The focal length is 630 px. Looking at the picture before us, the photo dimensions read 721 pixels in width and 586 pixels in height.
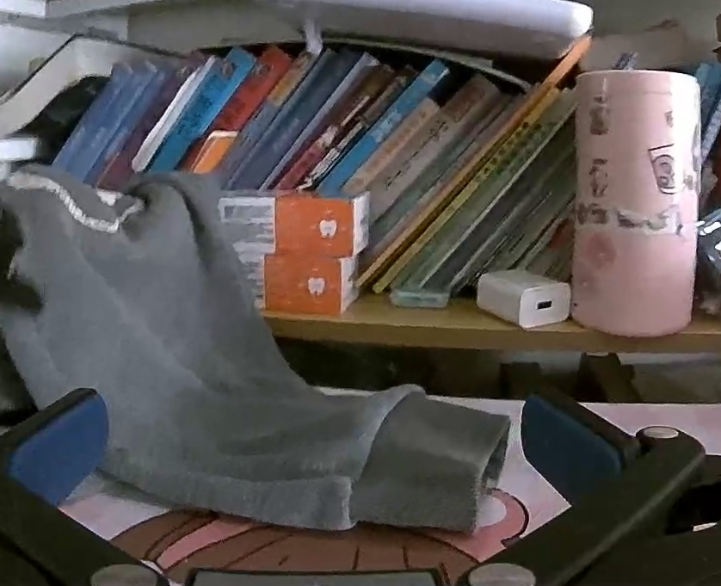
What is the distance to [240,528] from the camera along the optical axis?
0.852 ft

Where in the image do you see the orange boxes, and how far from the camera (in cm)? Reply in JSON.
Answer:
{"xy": [308, 254], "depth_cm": 43.7}

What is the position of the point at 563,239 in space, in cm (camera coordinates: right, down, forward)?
(14.6, -3.7, 44.7)

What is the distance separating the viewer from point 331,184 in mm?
476

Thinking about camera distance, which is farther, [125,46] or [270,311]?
[125,46]

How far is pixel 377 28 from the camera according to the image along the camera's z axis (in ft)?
1.326

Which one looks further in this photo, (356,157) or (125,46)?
(125,46)

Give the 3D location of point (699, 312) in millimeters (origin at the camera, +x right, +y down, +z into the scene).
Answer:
(235, 17, 401)

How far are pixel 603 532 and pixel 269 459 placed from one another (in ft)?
0.775

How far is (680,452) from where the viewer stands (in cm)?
8.2

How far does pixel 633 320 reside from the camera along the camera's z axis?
375mm

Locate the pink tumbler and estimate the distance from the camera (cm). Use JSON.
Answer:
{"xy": [635, 202], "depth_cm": 35.8}

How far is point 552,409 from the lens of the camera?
116 millimetres

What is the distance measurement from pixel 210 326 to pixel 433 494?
7.69 inches

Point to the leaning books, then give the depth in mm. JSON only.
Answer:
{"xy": [334, 151], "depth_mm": 469}

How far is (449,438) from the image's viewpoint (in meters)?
0.293

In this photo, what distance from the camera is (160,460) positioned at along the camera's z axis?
0.281m

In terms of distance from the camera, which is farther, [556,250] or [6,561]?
[556,250]

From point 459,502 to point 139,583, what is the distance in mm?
205

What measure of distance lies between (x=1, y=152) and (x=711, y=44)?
26.45 inches
